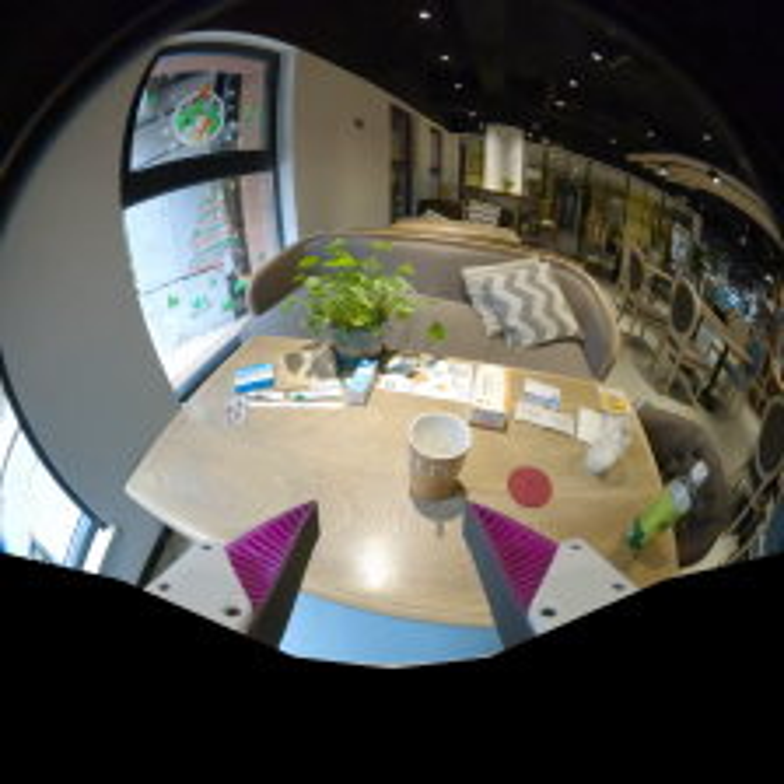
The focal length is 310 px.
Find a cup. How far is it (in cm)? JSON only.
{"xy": [439, 446], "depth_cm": 49.3}
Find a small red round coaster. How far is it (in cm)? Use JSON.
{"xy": [533, 488], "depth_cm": 49.4}
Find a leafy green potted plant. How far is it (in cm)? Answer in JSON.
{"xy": [351, 299], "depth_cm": 65.6}
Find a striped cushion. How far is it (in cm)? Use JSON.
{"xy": [533, 309], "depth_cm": 126.2}
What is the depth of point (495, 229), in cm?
244.2
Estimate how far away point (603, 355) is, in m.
1.09
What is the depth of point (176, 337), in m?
1.18
